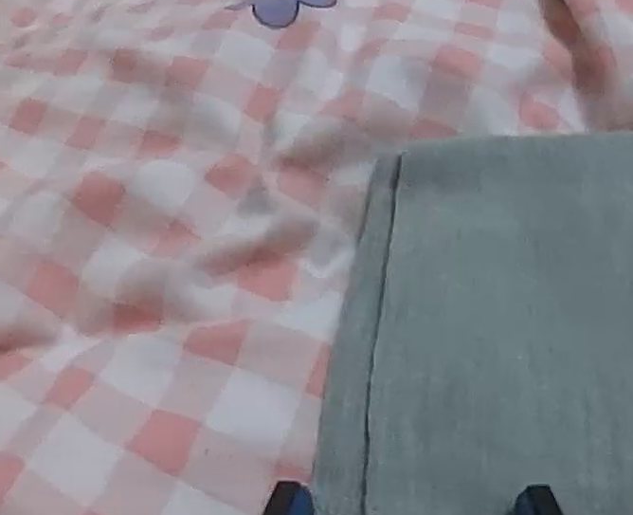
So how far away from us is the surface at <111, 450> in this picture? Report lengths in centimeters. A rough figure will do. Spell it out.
Thirteen centimetres
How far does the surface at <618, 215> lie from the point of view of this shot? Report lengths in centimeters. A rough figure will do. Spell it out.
Fifteen centimetres
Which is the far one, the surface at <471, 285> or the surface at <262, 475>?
The surface at <471, 285>
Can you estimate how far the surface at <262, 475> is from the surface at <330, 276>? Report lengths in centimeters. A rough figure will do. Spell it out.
Seven centimetres
